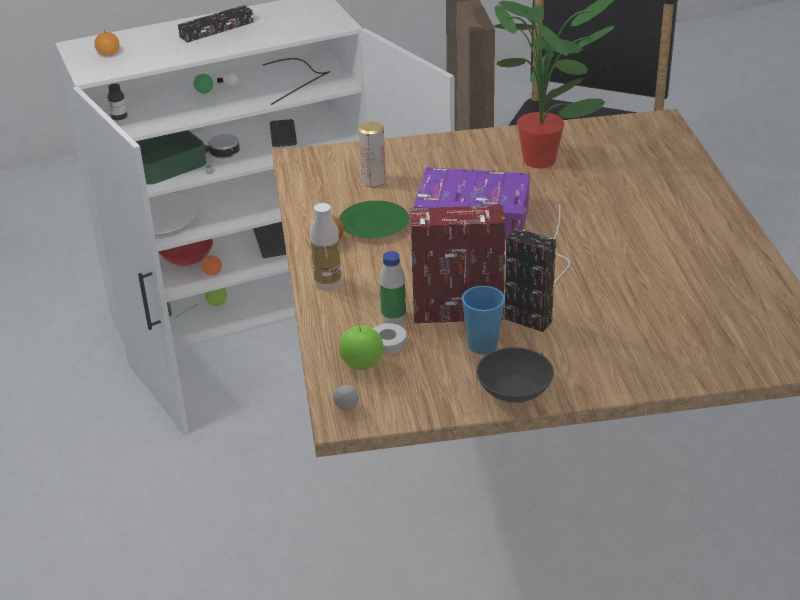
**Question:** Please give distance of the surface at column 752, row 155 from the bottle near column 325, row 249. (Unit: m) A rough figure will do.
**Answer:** 2.6 m

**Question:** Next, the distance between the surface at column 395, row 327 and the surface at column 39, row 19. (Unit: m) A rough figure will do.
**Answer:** 2.6 m

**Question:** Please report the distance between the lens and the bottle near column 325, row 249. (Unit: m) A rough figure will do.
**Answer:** 2.4 m

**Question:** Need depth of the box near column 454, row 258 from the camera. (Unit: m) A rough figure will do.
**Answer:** 2.2 m

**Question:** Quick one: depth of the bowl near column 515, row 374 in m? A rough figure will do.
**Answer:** 2.2 m

